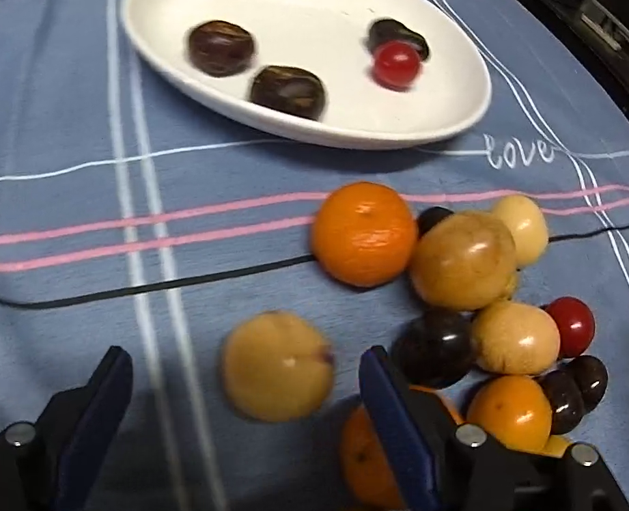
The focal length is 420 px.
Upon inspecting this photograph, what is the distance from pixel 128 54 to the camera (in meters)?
0.226

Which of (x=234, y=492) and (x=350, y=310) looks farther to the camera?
(x=350, y=310)

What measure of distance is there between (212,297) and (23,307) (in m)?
0.080

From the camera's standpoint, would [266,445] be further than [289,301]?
No

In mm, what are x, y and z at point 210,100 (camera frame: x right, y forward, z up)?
(-48, 185, 74)

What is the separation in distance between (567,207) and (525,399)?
0.567ft

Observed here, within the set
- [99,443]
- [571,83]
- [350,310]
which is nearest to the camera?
[99,443]

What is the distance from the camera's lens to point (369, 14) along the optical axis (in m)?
0.322

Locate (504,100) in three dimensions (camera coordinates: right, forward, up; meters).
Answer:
(0.160, 0.302, 0.122)

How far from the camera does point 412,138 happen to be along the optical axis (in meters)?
0.198

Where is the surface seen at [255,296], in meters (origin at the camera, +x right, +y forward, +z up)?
(-0.025, 0.173, -0.017)

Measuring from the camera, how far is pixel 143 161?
0.626 ft

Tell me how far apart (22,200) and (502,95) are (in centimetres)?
34.6

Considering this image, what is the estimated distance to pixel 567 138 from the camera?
0.304 m

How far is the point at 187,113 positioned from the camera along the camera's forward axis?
214 mm

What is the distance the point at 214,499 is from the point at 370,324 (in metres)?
0.098

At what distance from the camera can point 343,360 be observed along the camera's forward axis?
0.171m

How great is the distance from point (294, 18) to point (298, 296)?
22.7 centimetres

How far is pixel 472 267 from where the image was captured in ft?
0.510

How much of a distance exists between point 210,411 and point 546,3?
1237 millimetres

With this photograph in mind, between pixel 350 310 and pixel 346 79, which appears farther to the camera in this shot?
pixel 346 79

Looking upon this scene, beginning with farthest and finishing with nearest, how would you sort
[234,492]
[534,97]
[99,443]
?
[534,97]
[234,492]
[99,443]

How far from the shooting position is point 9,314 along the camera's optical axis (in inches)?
5.31
